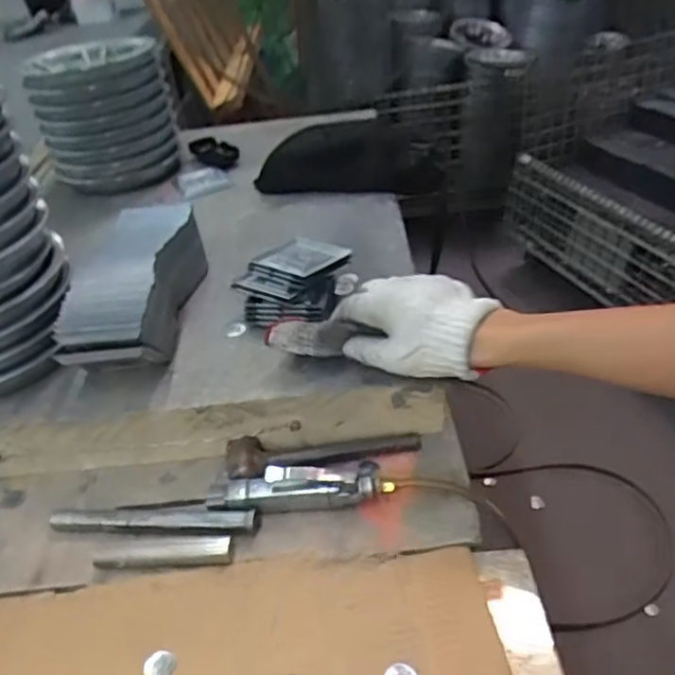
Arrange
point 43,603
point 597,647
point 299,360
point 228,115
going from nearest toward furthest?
point 43,603 → point 299,360 → point 597,647 → point 228,115

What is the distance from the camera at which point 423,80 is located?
220.6cm

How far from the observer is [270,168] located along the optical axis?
1.083 metres

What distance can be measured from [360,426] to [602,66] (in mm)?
1619

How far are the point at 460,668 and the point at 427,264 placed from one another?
189.6cm

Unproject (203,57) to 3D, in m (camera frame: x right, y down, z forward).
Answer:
(-0.521, -1.091, 2.536)

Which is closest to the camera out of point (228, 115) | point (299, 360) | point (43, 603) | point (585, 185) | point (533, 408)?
point (43, 603)

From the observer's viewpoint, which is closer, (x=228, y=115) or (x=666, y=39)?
(x=666, y=39)

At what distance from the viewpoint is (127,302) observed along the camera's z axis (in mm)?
648

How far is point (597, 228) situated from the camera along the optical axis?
1640 millimetres

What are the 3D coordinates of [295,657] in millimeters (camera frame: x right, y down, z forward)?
(-32, 241, 491)

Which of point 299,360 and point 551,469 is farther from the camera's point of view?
point 551,469

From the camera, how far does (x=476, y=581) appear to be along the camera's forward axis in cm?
52.8

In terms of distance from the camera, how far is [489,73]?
2.182 metres

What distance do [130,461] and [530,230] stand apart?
5.013 ft

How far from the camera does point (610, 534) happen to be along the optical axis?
1293 mm

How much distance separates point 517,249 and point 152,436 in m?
1.586

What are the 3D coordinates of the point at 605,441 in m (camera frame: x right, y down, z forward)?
(0.551, 0.213, 1.340)

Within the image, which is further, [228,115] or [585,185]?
[228,115]

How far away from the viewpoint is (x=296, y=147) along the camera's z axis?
106.8 centimetres

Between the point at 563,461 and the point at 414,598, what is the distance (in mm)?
970

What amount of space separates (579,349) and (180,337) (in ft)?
1.420

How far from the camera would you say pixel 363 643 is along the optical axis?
499 mm
